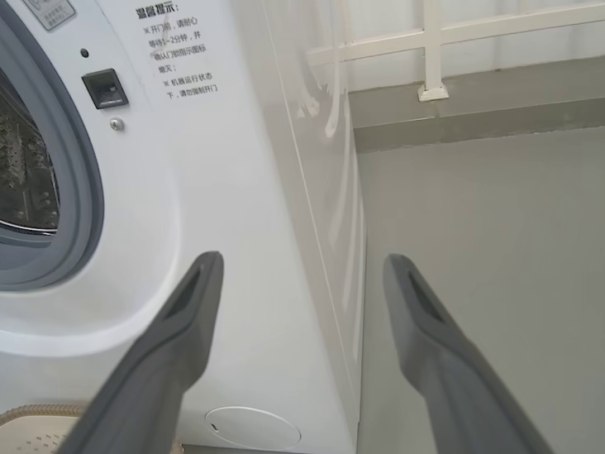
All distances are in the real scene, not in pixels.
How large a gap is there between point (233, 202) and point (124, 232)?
0.373ft

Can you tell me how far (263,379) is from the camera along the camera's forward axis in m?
0.378

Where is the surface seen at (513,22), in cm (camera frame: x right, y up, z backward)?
(45.7, 44.1, -85.4)

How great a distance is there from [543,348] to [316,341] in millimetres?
371

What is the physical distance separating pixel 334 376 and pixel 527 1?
2.995 ft

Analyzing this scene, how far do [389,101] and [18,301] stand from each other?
0.897m

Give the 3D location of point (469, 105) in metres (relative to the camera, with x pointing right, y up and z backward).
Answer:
(0.394, 0.288, -0.957)

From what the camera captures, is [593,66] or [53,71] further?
[593,66]

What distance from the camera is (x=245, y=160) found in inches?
8.95

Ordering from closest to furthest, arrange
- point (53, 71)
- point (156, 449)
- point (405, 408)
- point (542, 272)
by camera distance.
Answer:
point (156, 449)
point (53, 71)
point (405, 408)
point (542, 272)

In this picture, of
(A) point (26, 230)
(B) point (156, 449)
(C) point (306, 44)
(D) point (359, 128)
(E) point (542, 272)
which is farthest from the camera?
(D) point (359, 128)

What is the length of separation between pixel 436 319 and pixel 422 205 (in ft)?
2.561

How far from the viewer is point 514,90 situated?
969 millimetres

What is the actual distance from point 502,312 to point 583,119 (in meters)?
0.610

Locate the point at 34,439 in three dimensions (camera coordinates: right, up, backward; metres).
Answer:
(-0.318, -0.253, -0.481)

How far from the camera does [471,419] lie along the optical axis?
0.066 m

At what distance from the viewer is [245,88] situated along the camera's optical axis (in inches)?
7.88

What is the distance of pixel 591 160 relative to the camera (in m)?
0.836

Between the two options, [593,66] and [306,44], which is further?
[593,66]

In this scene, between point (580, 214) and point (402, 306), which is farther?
point (580, 214)

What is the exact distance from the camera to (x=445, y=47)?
1004 millimetres

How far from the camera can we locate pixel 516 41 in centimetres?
98.6

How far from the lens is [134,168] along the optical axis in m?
0.264
